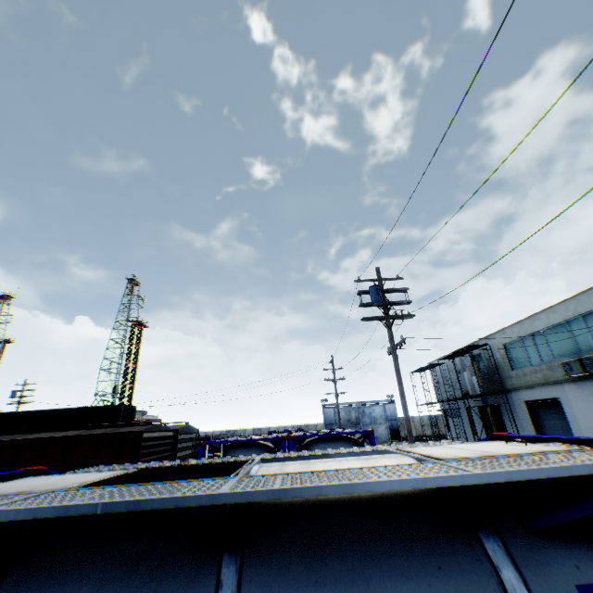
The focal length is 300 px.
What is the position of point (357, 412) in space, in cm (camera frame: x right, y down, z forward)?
(956, 1831, 4669)

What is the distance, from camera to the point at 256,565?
1794 millimetres

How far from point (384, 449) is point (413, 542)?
1.89m

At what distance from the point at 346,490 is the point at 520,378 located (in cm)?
2979

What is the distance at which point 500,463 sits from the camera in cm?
213

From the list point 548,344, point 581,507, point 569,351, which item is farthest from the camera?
point 548,344

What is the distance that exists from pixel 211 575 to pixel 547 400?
96.4ft

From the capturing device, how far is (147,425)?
11.9 m

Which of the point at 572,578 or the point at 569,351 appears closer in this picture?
the point at 572,578

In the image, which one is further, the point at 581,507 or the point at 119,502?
the point at 581,507

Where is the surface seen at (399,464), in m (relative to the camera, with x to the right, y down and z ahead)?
(0.83, 1.34, 2.37)

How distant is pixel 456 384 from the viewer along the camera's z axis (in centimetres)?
3431

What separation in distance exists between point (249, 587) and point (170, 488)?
2.58ft

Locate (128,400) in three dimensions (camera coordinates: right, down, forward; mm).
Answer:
(-32985, 20446, 58156)

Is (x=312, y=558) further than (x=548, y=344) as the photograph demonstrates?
No

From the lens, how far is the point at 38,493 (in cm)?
221

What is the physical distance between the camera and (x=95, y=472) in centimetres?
351

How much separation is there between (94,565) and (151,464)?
2215 millimetres

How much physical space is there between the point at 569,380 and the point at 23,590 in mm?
27739

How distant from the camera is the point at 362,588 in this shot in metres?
1.68

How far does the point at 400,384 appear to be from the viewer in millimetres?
11945

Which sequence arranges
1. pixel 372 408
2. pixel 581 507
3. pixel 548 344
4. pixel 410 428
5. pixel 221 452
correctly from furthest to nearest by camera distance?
1. pixel 372 408
2. pixel 548 344
3. pixel 410 428
4. pixel 221 452
5. pixel 581 507

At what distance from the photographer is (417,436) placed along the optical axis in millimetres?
45562
